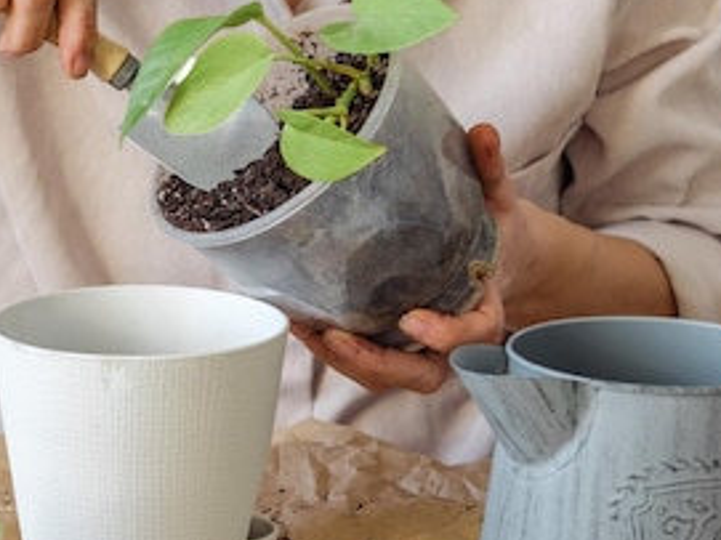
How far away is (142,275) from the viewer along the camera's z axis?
135 cm

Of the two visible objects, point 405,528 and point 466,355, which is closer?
point 466,355

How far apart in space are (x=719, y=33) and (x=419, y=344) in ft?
1.28

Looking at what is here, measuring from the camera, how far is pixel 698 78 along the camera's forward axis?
4.38 feet

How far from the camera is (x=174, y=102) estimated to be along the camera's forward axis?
834 mm

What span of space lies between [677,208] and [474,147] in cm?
37

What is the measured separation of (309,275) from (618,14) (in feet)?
1.53

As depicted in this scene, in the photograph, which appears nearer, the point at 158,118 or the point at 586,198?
the point at 158,118

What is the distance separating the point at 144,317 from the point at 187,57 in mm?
210

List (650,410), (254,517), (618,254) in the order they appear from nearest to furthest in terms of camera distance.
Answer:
(650,410) < (254,517) < (618,254)

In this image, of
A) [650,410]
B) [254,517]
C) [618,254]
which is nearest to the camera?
[650,410]

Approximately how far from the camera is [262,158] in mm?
940

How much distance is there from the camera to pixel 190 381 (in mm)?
885

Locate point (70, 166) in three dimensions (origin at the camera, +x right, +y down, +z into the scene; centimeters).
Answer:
(-19, -7, 135)

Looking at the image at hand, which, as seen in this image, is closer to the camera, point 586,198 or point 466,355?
point 466,355

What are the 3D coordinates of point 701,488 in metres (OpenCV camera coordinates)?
(0.13, 0.09, 0.83)

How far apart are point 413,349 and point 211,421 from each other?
0.19 m

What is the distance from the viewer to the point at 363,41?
2.67 feet

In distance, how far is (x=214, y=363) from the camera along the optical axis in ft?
2.91

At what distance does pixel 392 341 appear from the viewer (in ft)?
3.45

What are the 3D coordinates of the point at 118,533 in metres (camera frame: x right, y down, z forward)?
(-0.11, 0.12, 0.92)

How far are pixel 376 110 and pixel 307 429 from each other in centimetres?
35

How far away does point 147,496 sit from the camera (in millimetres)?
909
